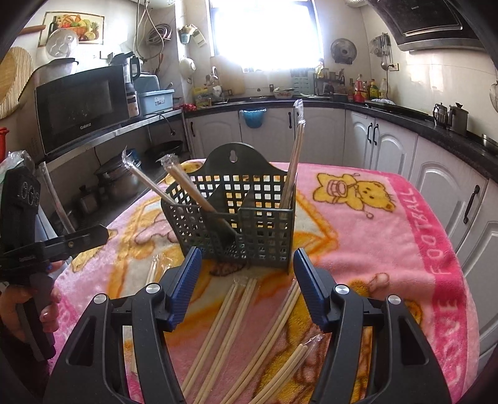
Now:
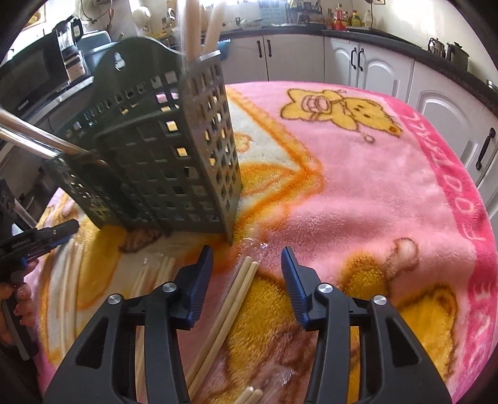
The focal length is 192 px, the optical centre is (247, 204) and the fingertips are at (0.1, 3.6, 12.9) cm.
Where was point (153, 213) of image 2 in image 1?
[246, 253]
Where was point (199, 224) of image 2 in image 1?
[272, 262]
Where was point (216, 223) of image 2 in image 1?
[283, 262]
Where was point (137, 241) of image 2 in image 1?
[225, 269]
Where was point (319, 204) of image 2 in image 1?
[335, 255]
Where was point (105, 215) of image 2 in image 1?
[206, 251]
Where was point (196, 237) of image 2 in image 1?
[268, 269]
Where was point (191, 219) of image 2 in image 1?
[270, 259]
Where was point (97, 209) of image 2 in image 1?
[202, 246]
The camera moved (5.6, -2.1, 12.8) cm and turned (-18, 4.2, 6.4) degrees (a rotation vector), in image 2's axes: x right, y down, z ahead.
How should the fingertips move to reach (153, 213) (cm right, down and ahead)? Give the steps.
In image 1: (246, 253)
Lens distortion: too large to triangulate
Estimated depth ≈ 13.7 cm
Right of the camera ≈ -7.3 cm
Down from the camera ≈ 0.7 cm
From the fingertips = (right, down, depth) - fingertips = (-7.3, 0.7, 13.7) - (0.1, 3.6, 12.9) = (-7.4, -2.9, 0.8) cm
Is that point where the fingertips would close? no
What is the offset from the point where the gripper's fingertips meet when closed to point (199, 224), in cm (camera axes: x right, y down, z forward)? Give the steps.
In image 1: (272, 262)
Lens distortion: small
With the camera's turn undone = (272, 262) rotated by (18, -4.2, -6.4) degrees = (260, 198)
Parallax in x = 260 - 199 = 61 px
Pixels from centre = 260 - 247 = 13 px
Depth = (focal length * move right - pixels from centre * move ahead) / parallax = (192 * 5.6 - 13 * 12.8) / 61 = (1075.2 - 166.4) / 61 = 908.8 / 61 = 14.9 cm
Right of the camera ≈ -3.9 cm
Down from the camera ≈ 1.6 cm
From the fingertips = (right, down, depth) - fingertips = (-3.9, 1.6, 14.9) - (0.1, 3.6, 12.9) = (-4.0, -2.0, 2.0) cm
Is that point where the fingertips would close? no
